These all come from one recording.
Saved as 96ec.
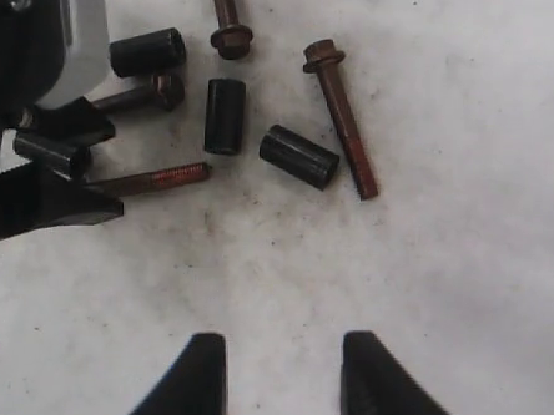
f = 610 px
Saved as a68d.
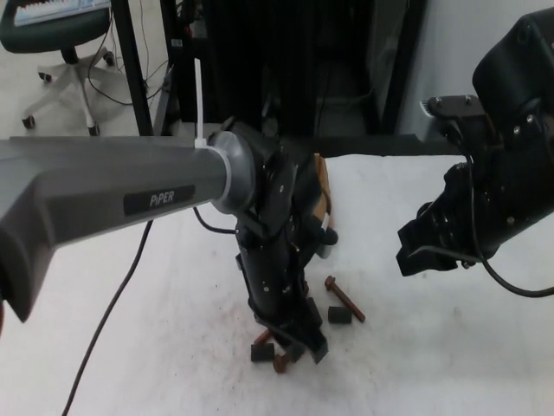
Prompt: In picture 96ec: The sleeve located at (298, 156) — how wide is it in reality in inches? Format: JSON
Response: {"answer_in": 0.7}

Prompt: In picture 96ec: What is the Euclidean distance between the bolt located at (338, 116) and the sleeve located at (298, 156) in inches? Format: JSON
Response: {"answer_in": 1.0}

